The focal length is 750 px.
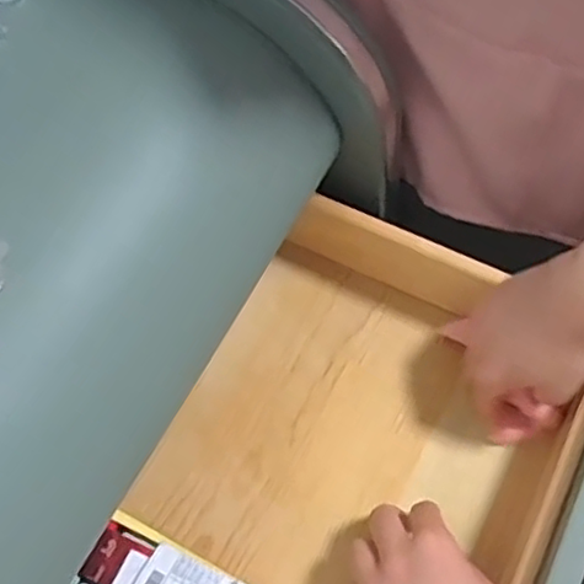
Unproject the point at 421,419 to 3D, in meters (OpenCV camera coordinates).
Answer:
(0.088, 0.086, 0.491)

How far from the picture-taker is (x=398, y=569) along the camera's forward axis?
0.376 meters

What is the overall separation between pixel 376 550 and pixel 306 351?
15.2 centimetres

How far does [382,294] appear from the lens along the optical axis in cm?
53.6

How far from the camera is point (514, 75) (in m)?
0.425

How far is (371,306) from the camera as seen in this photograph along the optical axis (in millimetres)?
529

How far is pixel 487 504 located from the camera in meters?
0.466

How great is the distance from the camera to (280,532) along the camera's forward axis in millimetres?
469

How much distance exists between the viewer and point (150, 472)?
0.492 metres

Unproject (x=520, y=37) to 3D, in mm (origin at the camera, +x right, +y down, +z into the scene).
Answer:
(128, -141, 403)

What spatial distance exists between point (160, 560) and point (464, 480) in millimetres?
192

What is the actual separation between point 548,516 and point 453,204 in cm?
22.7

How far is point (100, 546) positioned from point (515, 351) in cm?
27.0

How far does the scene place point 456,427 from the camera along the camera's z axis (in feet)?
1.598

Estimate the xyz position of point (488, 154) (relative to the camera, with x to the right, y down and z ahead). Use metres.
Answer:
(0.131, -0.091, 0.481)

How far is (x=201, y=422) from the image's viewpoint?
509mm
